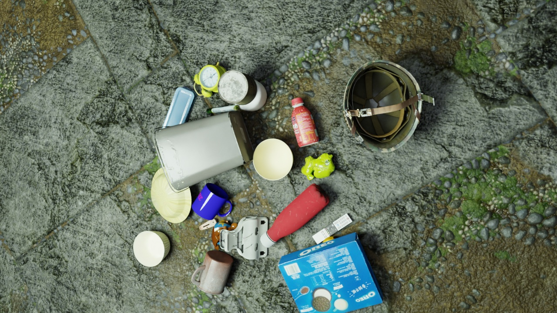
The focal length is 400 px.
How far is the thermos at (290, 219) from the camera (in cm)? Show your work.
Edge pixels: (262, 245), (323, 190)
Actual size across the view ~ 23.5 cm
Apparent size = sqrt((323 - 262)**2 + (245 - 190)**2) = 82 px
Depth = focal length * actual size / apparent size = 400 * 23.5 / 82 = 114.6 cm
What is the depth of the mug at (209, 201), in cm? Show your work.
Edge pixels: (199, 193), (228, 214)
Actual size across the view ~ 11.0 cm
Apparent size = sqrt((228 - 199)**2 + (214 - 193)**2) = 36 px
Depth = focal length * actual size / apparent size = 400 * 11.0 / 36 = 122.2 cm
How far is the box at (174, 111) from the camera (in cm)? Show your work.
Edge pixels: (184, 87), (165, 128)
Actual size across the view ~ 14.5 cm
Apparent size = sqrt((184 - 165)**2 + (128 - 87)**2) = 45 px
Depth = focal length * actual size / apparent size = 400 * 14.5 / 45 = 128.9 cm
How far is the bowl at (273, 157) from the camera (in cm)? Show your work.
Edge pixels: (273, 138), (273, 180)
Actual size across the view ~ 12.3 cm
Apparent size = 180 - 138 = 42 px
Depth = focal length * actual size / apparent size = 400 * 12.3 / 42 = 117.1 cm
